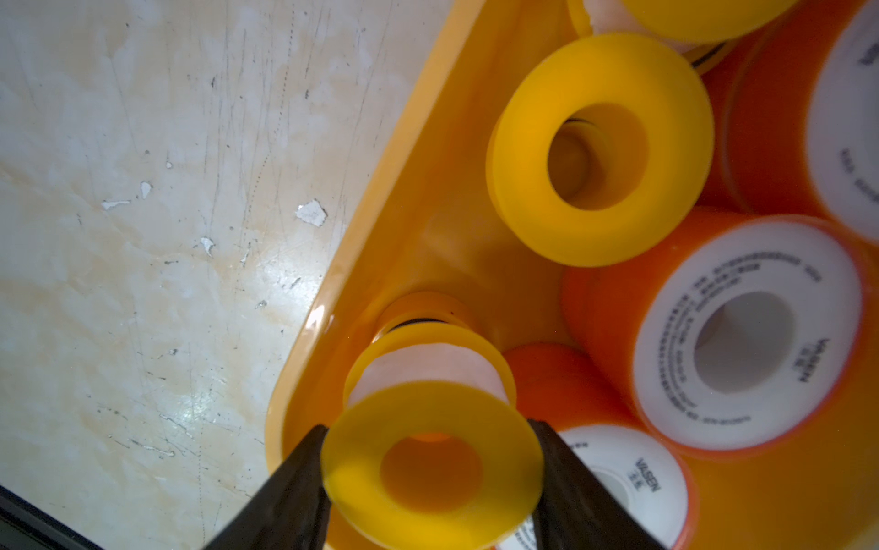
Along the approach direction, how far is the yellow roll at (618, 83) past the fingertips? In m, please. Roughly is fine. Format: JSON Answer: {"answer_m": 0.04}
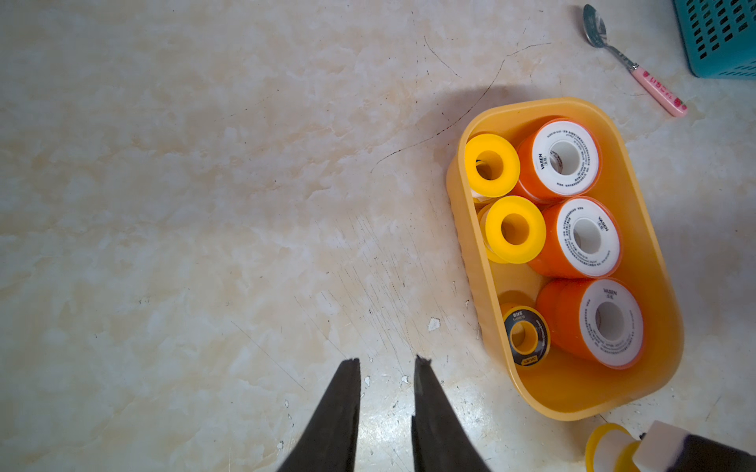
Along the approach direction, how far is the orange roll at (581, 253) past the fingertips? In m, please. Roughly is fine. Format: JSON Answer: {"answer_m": 0.13}
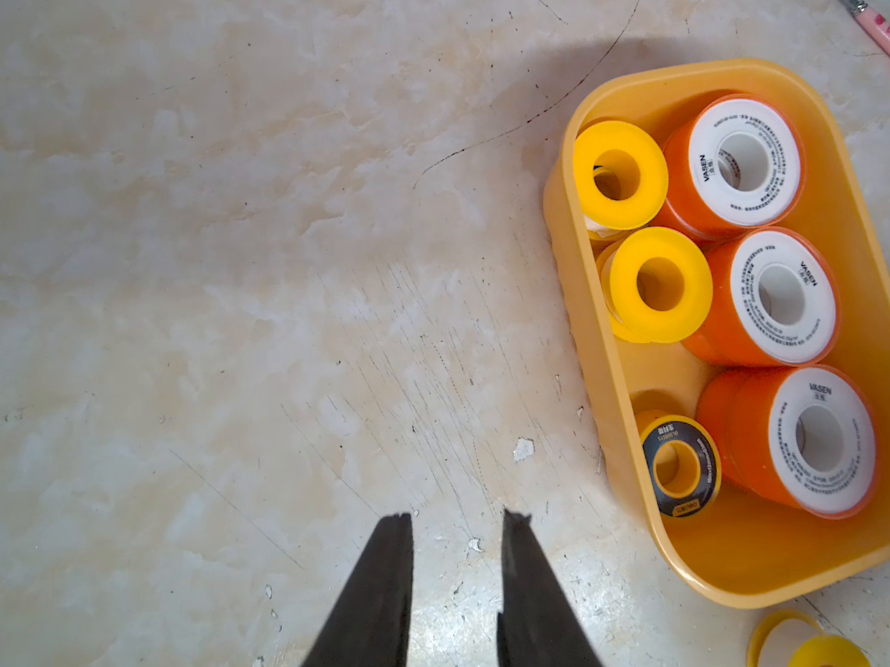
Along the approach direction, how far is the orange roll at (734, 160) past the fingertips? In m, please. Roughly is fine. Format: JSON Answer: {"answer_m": 0.20}
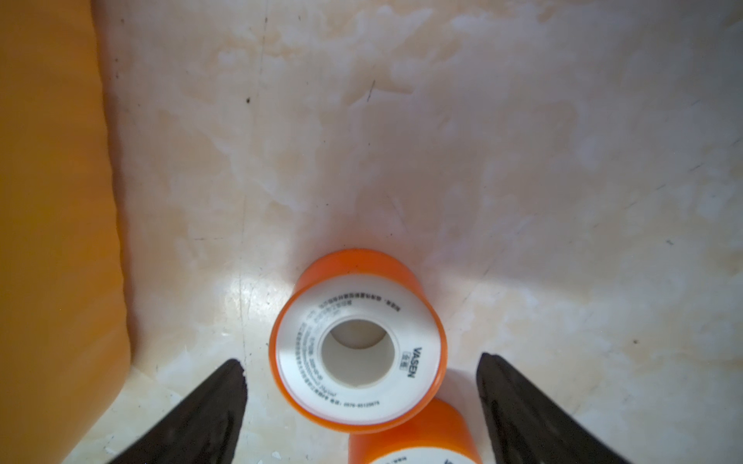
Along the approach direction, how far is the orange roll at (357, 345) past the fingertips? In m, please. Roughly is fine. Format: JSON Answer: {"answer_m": 0.03}
